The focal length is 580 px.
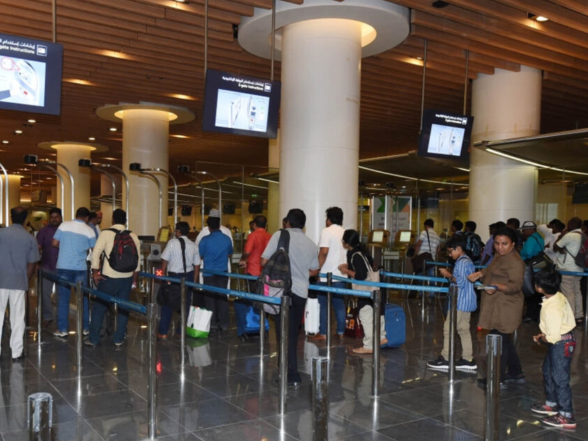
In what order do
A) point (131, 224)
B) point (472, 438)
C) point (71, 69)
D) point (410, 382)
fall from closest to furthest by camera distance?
point (472, 438) < point (410, 382) < point (71, 69) < point (131, 224)

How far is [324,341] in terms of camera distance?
26.0 feet

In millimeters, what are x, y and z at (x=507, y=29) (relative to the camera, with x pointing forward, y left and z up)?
(9378, -3387, 3033)

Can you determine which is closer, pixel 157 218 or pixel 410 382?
pixel 410 382

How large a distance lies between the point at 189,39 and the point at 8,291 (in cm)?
515

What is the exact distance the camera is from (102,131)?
19121 millimetres

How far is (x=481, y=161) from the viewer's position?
39.8 ft

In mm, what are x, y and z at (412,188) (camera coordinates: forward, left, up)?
(16321, -3291, 885)

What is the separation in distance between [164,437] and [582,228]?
9.10m

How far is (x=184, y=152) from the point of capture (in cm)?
2516

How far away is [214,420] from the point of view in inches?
188

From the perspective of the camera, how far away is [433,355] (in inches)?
284

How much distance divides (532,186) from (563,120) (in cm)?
636

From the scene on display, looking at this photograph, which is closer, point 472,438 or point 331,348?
point 472,438

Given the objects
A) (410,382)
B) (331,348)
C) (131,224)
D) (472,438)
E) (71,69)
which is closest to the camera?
(472,438)

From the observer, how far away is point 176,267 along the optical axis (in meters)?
8.18

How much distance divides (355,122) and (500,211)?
4.63m

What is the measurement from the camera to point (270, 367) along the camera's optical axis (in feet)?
21.3

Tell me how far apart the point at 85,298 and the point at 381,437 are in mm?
5708

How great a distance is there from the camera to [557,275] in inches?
192

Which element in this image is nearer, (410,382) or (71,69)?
(410,382)

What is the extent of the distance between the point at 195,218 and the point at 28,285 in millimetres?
10902

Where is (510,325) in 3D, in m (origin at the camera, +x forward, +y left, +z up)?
(5.71, -2.09, -1.01)
